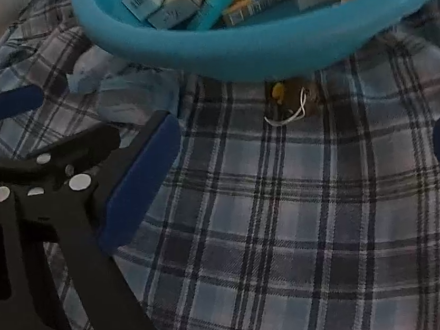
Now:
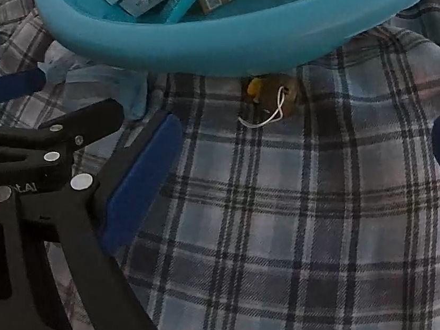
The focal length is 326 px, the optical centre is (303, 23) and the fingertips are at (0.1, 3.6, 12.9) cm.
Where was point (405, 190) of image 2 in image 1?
[415, 173]
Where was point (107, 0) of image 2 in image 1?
[137, 16]
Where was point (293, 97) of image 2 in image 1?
[313, 98]
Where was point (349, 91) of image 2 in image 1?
[362, 91]
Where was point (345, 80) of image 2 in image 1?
[359, 82]
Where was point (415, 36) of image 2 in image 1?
[419, 41]
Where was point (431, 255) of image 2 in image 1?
out of view
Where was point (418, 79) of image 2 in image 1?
[423, 79]
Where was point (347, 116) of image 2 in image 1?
[361, 112]
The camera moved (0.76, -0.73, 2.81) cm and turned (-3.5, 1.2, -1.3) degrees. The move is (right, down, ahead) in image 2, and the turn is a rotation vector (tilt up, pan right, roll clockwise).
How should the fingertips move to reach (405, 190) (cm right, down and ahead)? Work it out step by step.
Match in image 1: (415, 173)
Lens distortion: significant, but it mostly cancels in the depth
Corrected for the turn = (415, 173) rotated by (3.5, -1.2, 1.3) degrees = (402, 151)
Disparity in y = 151 - 190 = -39 px
Pixels from centre = 151 - 23 = 128 px
Depth = (focal length * move down - pixels from centre * move ahead) / disparity = (326 * (-0.73) - 128 * 2.81) / (-39) = (-237.98 - 359.68) / (-39) = -597.66 / (-39) = 15.3 cm
Right of the camera: about 5.5 cm
Down from the camera: about 9.0 cm
Offset = (right, down, depth) - fingertips = (5.5, 9.0, 15.3) - (0.1, 3.6, 12.9) = (5.4, 5.4, 2.4) cm
Is that point where the fingertips would close? no
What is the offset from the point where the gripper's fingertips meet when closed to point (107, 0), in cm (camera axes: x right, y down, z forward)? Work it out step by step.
Match in image 1: (137, 16)
Lens distortion: too large to triangulate
Estimated depth: about 23.7 cm
Right of the camera: about -16.4 cm
Down from the camera: about -1.9 cm
Offset = (right, down, depth) - fingertips = (-16.4, -1.9, 23.7) - (0.1, 3.6, 12.9) = (-16.5, -5.5, 10.8) cm
Is that point where the fingertips would close? no
